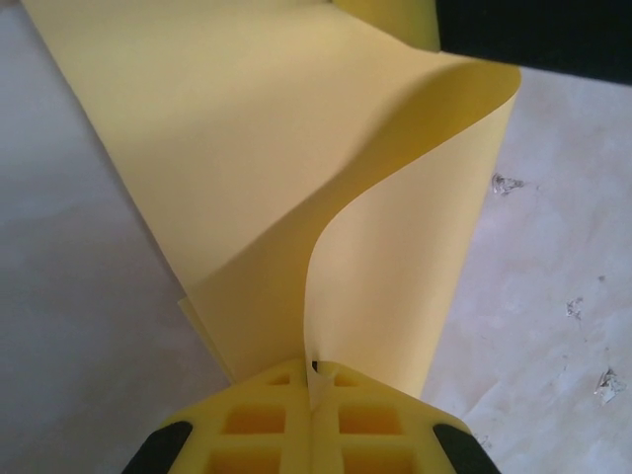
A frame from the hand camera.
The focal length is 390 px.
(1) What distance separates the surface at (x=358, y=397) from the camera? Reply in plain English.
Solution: Approximately 7.3 centimeters.
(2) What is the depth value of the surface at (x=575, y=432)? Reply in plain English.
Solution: I'd estimate 14.1 centimeters.
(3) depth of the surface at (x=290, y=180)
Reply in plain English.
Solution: 8.6 centimeters, roughly.
